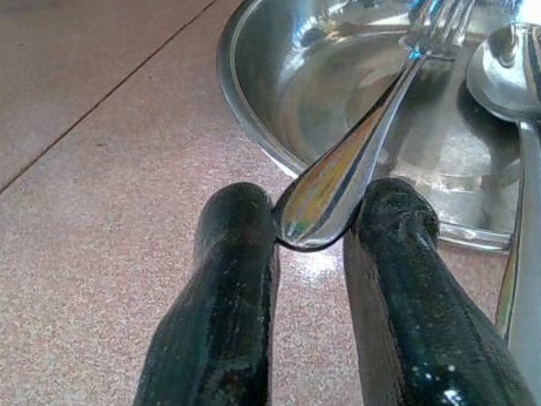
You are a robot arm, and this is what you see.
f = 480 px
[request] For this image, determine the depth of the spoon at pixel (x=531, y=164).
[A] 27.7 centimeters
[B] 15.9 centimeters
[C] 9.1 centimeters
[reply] B
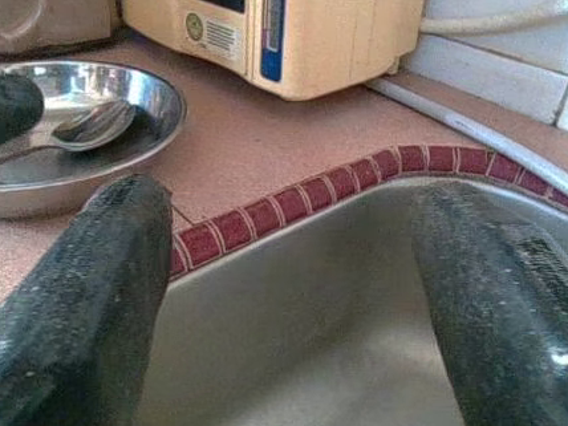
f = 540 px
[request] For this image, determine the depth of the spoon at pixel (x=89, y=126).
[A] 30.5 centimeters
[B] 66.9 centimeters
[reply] A
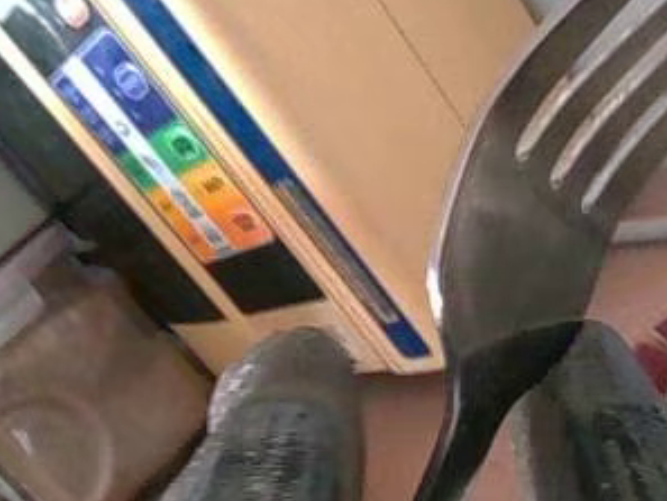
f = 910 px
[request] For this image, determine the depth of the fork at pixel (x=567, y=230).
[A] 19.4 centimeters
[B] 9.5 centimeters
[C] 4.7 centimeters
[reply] B
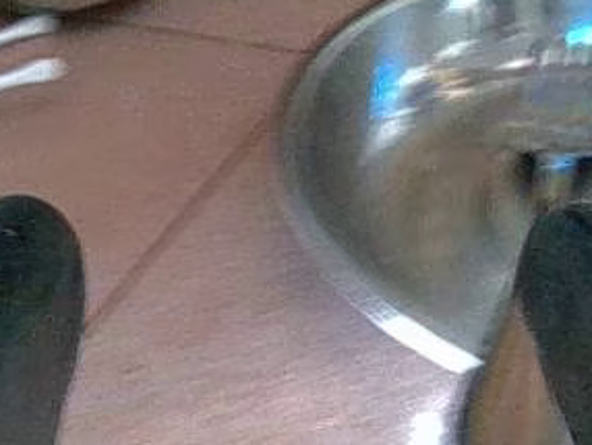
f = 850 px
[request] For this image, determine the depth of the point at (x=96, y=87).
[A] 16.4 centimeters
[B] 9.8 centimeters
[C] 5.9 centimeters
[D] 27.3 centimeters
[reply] D
